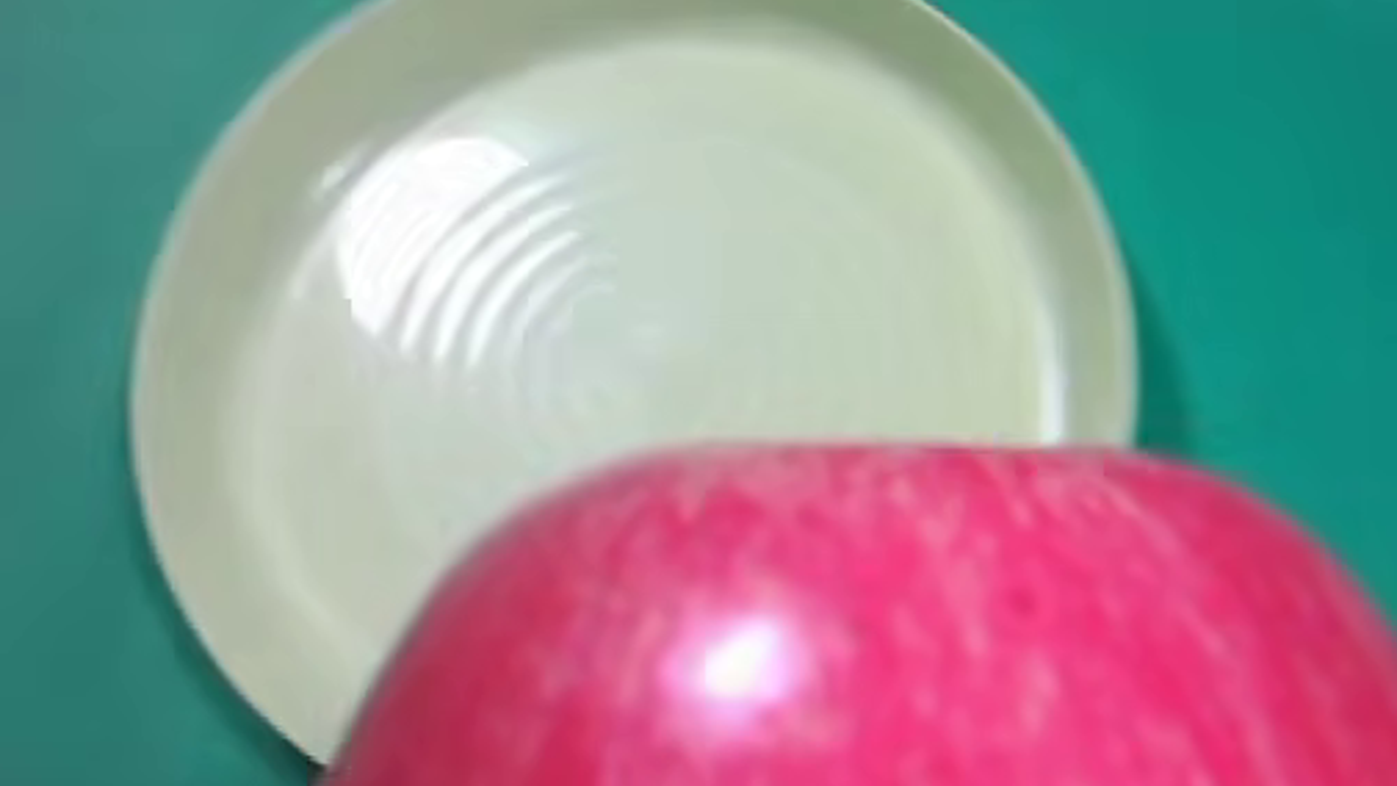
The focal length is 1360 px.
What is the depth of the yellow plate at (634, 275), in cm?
25.8
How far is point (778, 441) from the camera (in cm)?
26.0
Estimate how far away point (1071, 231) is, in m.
0.266
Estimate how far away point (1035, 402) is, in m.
0.259
